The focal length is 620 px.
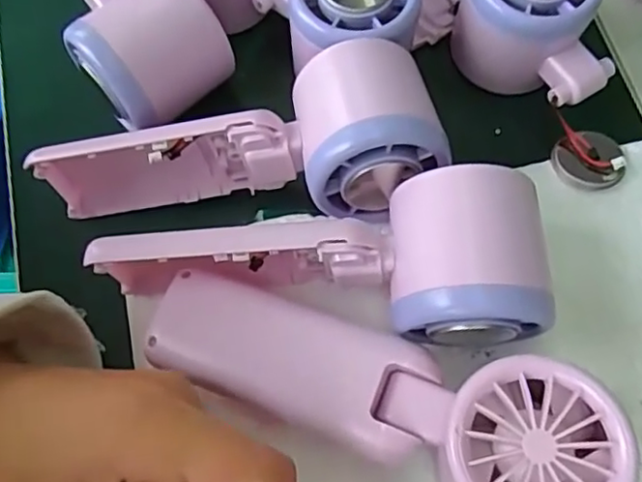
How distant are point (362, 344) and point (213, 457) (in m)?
0.064

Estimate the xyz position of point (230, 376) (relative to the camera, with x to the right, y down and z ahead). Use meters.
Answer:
(-0.033, 0.049, 0.225)

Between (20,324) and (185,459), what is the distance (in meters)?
0.084

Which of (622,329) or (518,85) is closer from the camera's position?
(622,329)

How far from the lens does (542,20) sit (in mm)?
256

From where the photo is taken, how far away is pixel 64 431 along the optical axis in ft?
0.606

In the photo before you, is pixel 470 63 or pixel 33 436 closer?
pixel 33 436

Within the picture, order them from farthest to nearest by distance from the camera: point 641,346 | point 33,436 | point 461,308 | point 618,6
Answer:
point 618,6
point 641,346
point 461,308
point 33,436

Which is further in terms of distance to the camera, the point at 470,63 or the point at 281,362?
the point at 470,63

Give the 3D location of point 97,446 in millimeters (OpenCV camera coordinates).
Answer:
(-65, 60, 182)

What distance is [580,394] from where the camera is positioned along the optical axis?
0.192 m

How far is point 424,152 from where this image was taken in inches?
9.22

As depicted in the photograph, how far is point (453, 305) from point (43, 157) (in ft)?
0.556

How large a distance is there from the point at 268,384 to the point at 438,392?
5.9 cm

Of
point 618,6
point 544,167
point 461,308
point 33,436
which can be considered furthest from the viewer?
point 618,6

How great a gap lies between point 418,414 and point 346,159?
93 millimetres

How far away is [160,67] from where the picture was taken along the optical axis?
10.32 inches

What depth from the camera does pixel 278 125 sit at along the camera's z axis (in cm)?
24.7

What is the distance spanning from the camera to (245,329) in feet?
0.747

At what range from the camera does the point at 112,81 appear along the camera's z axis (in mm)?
259

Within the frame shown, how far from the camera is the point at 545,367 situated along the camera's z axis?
0.196 m

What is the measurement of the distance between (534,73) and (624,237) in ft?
0.272

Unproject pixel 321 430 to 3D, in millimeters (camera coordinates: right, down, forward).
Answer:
(0, 65, 216)
